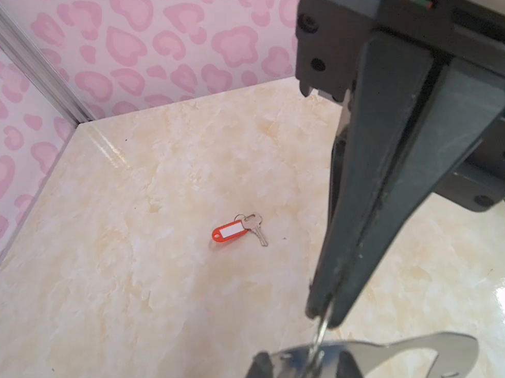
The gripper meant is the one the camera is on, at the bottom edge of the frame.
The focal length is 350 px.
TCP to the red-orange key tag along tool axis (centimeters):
30.7
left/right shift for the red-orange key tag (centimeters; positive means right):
-8.1
